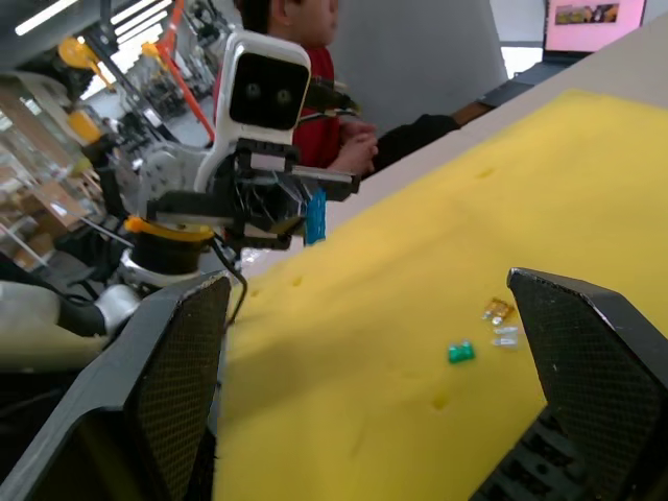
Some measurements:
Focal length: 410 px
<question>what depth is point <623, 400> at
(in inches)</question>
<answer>approx. 2.6 in</answer>
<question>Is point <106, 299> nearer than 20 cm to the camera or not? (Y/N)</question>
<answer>N</answer>
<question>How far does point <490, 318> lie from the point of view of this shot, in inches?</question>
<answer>approx. 12.0 in</answer>
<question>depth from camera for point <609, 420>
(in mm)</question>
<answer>approx. 68 mm</answer>
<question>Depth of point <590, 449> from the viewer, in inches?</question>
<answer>approx. 2.9 in</answer>
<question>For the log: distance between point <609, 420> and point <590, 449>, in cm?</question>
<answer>approx. 0.9 cm</answer>
